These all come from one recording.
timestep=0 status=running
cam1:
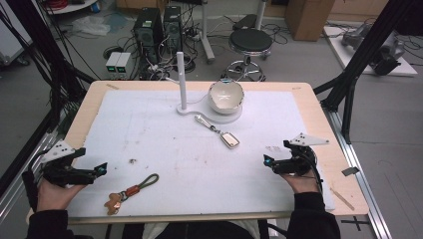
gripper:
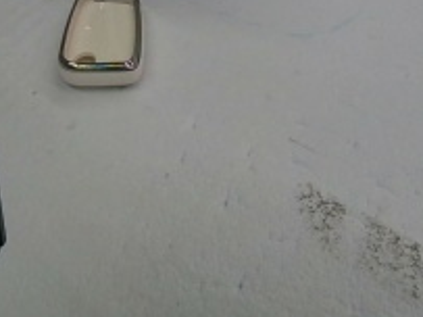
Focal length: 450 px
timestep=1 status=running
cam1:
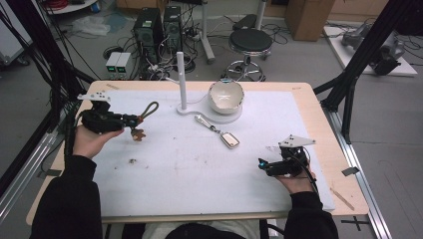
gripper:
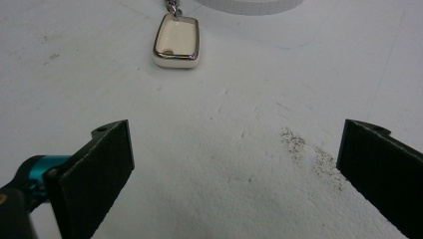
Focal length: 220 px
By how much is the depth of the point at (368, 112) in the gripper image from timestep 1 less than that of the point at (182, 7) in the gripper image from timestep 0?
8.2cm
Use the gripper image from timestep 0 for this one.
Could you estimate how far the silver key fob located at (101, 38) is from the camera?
22.0cm
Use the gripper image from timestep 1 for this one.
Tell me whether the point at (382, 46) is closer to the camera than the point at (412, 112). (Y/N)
N
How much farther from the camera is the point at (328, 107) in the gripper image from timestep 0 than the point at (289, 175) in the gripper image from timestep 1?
6.9cm
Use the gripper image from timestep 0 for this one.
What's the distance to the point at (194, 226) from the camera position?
17.3cm
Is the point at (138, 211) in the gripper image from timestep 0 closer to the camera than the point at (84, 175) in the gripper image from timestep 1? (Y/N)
N
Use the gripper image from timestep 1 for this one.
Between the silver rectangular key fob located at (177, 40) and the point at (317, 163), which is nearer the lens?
the point at (317, 163)
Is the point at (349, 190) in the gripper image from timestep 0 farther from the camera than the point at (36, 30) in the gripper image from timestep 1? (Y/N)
N
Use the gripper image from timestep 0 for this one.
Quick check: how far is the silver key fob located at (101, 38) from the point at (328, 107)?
11.4cm
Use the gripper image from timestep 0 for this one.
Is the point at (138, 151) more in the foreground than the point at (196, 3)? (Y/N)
Y
